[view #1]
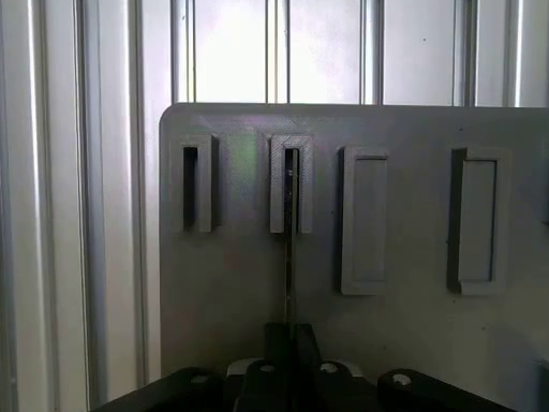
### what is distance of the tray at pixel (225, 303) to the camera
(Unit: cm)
17 cm.

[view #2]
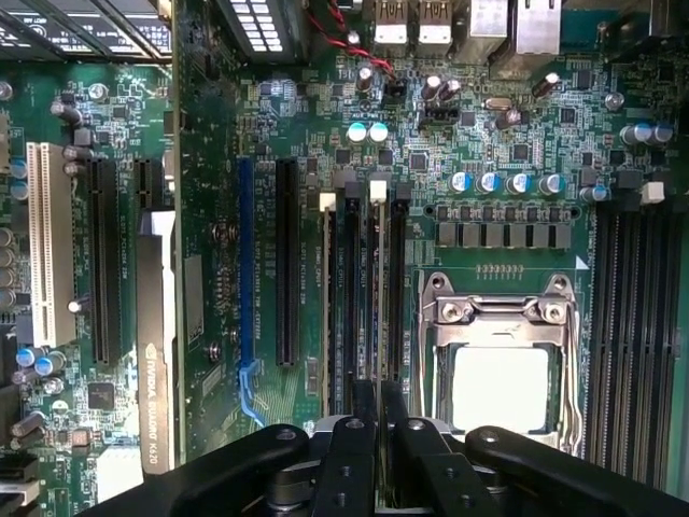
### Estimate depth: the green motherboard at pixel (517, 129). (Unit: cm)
19 cm.

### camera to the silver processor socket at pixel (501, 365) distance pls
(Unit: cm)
19 cm.

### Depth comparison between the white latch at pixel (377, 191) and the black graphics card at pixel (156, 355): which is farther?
The white latch.

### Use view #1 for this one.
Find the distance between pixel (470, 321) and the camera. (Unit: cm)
18 cm.

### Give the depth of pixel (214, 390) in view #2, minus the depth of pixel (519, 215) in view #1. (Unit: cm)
-3 cm.

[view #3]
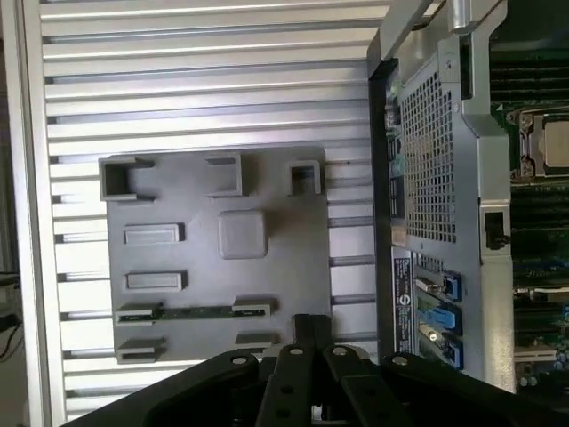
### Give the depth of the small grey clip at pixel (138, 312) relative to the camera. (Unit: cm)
32 cm.

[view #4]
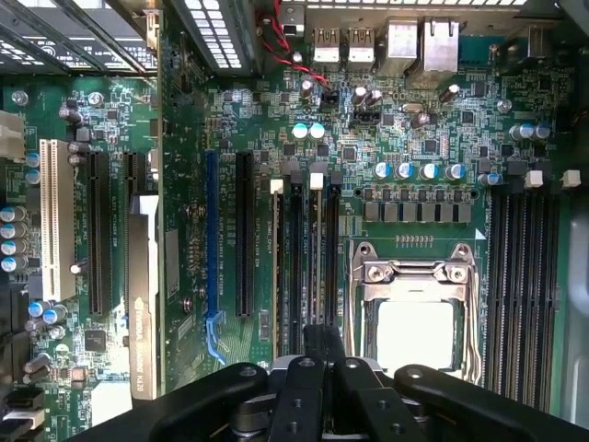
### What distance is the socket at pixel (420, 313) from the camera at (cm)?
20 cm.

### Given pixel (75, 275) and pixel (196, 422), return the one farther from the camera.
Pixel (75, 275).

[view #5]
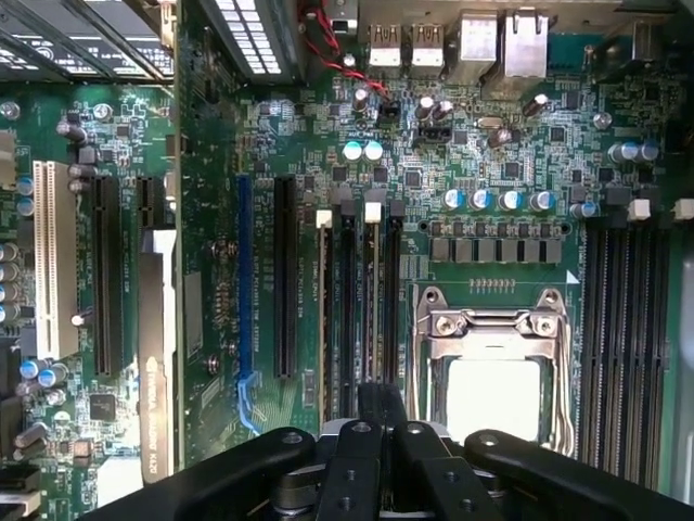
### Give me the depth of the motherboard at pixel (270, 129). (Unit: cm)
19 cm.

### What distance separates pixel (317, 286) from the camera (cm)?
20 cm.

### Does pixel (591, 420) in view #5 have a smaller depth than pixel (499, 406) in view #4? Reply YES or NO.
NO.

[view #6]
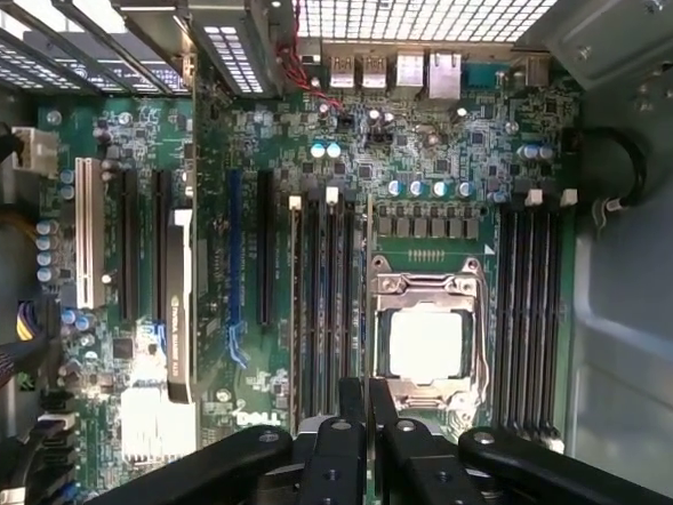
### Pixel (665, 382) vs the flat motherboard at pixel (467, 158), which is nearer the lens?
Pixel (665, 382).

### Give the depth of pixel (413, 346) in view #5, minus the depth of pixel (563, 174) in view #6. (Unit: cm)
-7 cm.

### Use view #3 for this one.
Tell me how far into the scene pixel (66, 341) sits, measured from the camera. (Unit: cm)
35 cm.

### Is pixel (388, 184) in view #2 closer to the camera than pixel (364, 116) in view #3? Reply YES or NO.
YES.

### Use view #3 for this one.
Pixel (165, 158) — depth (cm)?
35 cm.

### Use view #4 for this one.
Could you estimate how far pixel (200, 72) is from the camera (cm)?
18 cm.

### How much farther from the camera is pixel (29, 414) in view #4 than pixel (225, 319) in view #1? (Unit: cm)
3 cm.

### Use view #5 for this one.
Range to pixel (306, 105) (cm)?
19 cm.

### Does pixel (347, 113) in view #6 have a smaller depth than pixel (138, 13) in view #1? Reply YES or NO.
NO.

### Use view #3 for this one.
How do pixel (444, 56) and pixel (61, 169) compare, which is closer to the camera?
Pixel (444, 56).

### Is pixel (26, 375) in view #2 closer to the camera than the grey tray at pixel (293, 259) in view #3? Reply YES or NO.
YES.

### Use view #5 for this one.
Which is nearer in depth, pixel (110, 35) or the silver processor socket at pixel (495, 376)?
Pixel (110, 35).

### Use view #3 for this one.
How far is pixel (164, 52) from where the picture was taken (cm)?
35 cm.

